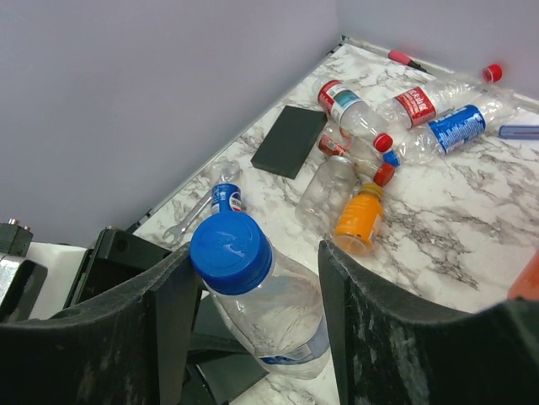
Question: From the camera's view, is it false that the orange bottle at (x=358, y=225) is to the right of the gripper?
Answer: no

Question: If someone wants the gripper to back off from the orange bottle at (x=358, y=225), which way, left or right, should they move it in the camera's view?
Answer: left

